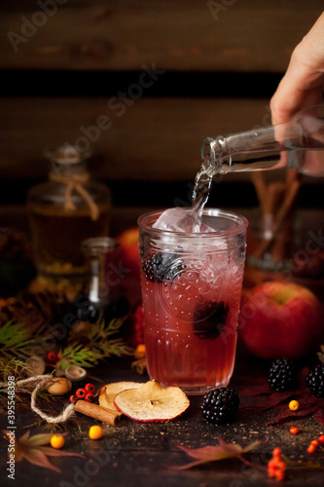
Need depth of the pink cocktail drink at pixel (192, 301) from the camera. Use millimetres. roughly 672 millimetres
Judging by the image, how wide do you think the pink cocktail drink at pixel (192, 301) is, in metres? roughly 0.075 metres
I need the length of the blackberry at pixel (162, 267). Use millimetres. roughly 31 millimetres
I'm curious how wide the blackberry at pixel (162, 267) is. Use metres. roughly 0.022 metres
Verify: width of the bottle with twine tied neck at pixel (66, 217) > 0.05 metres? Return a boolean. true
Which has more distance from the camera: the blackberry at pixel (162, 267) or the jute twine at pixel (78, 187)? the jute twine
